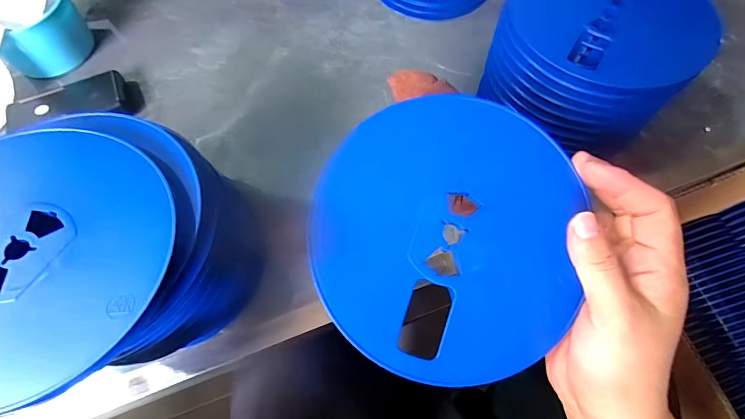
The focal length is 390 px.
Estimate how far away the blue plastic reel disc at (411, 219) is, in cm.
23.9
